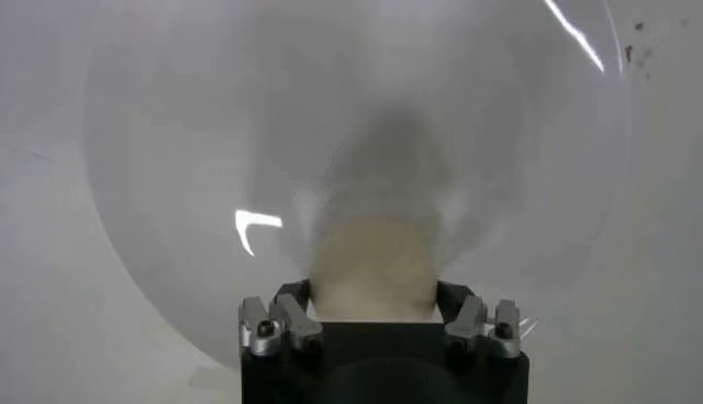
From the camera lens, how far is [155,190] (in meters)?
0.225

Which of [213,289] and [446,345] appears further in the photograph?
[213,289]

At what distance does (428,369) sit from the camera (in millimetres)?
137

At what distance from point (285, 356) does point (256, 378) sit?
0.62 inches

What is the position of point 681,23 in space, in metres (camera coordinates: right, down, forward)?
(0.218, -0.122, 0.243)

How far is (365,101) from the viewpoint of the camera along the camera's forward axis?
22.8 centimetres

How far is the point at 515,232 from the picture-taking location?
0.819 ft

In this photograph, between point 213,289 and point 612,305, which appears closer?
point 213,289

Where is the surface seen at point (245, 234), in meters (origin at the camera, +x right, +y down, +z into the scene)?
(-0.072, 0.018, 0.237)

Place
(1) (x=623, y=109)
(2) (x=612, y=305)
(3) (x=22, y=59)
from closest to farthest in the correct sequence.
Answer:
(3) (x=22, y=59), (1) (x=623, y=109), (2) (x=612, y=305)

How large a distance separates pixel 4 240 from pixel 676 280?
1.554ft

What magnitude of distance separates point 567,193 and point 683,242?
111mm

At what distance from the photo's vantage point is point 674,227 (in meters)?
0.267

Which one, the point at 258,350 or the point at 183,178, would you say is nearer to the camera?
the point at 258,350

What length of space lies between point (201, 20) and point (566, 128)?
0.766ft

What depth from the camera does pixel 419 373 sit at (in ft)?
0.441

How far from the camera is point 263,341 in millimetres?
142

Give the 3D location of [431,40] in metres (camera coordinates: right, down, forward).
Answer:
(0.047, -0.102, 0.224)

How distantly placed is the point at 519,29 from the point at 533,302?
18.5 cm

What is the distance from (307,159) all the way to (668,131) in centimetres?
25.3

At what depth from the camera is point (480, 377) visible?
13.6 centimetres

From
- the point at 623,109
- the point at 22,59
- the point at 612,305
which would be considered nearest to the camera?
the point at 22,59

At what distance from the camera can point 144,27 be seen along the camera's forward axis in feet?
0.654
